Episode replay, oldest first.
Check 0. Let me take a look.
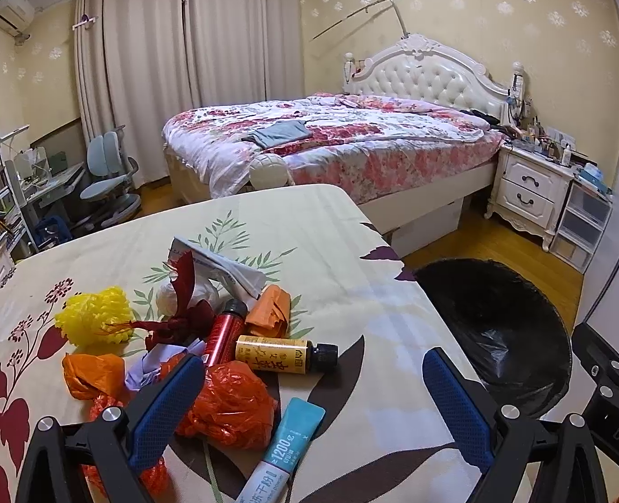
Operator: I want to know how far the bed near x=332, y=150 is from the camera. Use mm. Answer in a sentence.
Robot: That's 767 millimetres.
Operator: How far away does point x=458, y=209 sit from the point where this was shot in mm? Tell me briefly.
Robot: 1445 millimetres, roughly.
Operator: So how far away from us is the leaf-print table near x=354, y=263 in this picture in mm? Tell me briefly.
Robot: 285 millimetres from the camera.
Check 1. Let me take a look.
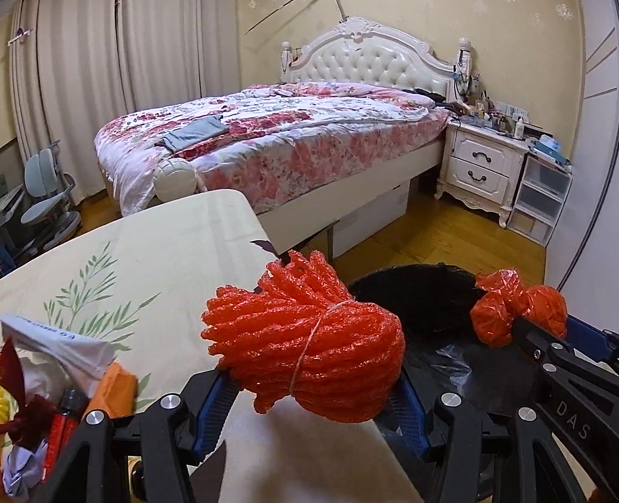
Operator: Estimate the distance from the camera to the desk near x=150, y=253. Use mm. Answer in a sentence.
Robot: Its depth is about 250 millimetres.
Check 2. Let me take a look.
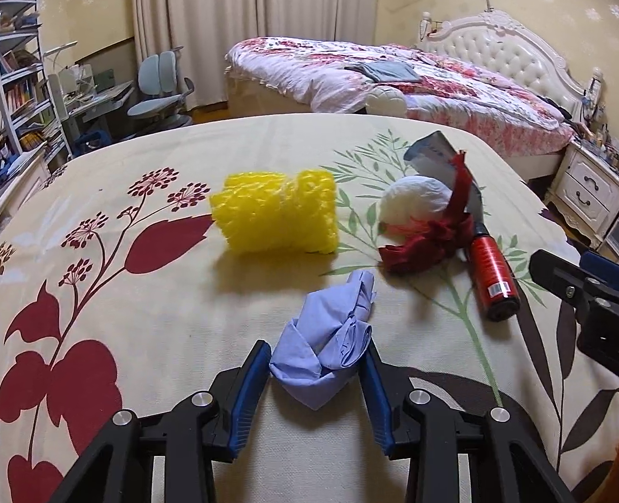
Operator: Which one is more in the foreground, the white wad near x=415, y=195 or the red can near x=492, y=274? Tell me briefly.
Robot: The red can, it seems.
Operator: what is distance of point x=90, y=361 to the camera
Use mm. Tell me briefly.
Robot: 114 millimetres from the camera.
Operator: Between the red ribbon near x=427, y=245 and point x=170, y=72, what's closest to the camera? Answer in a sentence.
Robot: The red ribbon near x=427, y=245 is closest.
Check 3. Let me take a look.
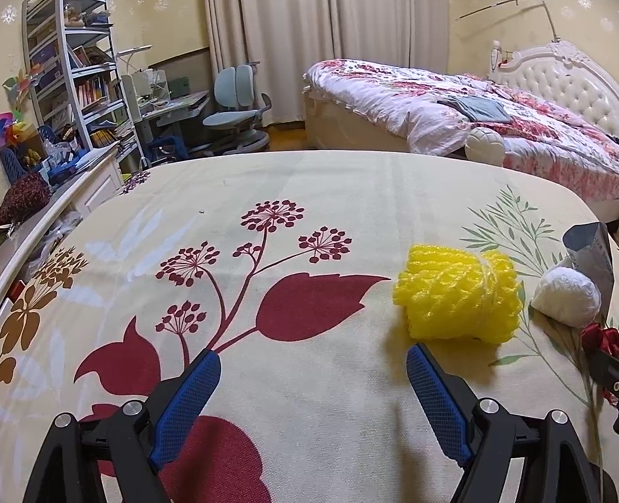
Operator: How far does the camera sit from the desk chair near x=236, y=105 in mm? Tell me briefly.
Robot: 2106 millimetres or so.
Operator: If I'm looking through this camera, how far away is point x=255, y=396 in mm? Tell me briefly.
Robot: About 125 millimetres from the camera.
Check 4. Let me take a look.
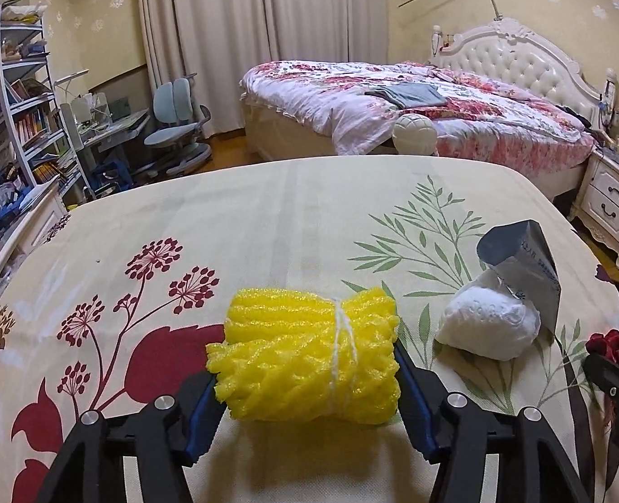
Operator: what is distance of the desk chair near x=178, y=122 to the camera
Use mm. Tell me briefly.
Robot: Around 1999 millimetres.
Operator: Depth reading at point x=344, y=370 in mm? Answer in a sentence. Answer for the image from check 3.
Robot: It's roughly 132 millimetres from the lens.
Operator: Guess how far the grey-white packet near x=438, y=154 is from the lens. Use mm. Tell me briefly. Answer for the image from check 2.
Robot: Close to 157 millimetres.
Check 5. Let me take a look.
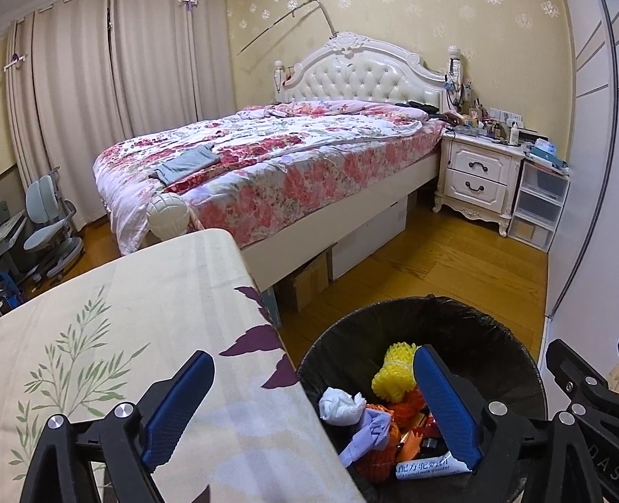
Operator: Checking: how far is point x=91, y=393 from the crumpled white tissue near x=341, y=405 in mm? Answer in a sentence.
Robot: It's about 230 millimetres.
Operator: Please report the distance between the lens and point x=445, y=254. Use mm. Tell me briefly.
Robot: Looks like 1346 millimetres.
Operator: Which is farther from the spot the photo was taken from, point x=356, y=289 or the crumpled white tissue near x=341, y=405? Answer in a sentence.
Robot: Point x=356, y=289 is deeper.
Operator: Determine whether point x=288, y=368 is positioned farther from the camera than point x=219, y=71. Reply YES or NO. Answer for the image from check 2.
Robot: NO
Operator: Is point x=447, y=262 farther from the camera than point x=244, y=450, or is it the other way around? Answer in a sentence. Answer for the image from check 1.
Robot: Point x=447, y=262 is the farther one.
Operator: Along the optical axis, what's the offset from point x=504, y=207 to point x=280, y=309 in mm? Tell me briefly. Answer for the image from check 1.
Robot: -1305 millimetres, approximately.
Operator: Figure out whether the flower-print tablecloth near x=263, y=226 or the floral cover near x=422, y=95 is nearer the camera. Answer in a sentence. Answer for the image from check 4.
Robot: The flower-print tablecloth is closer to the camera.
